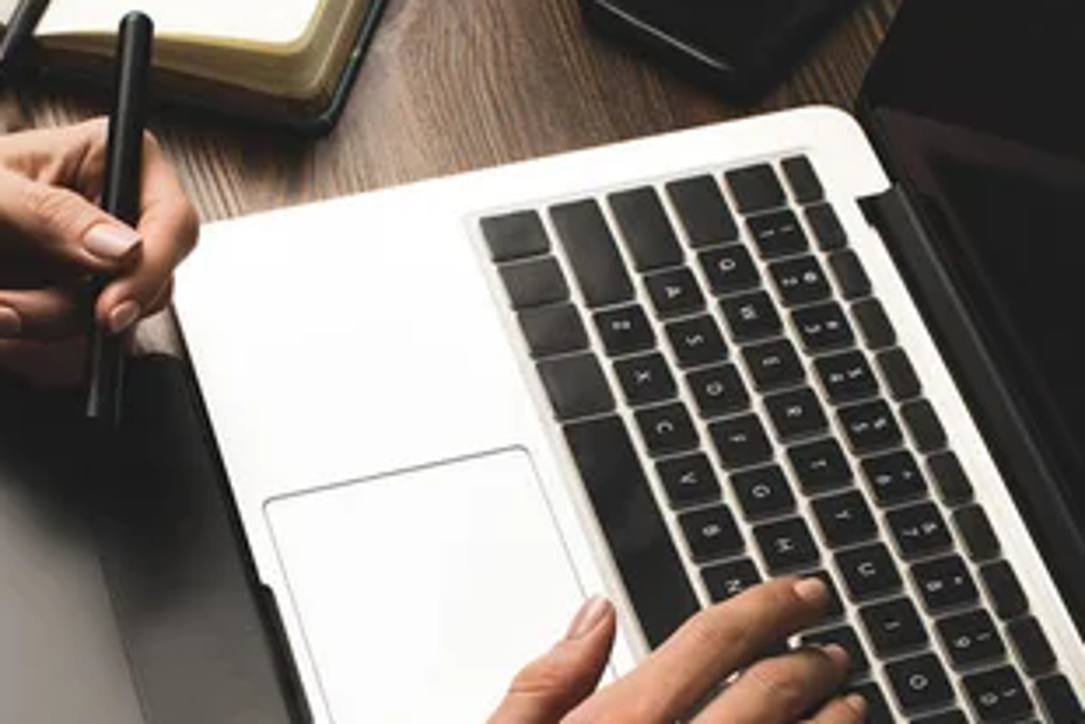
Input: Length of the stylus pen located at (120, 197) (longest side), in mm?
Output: 137 millimetres
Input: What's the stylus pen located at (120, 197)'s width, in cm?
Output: 1.3 centimetres
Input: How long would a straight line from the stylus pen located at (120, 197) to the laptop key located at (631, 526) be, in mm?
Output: 201 millimetres
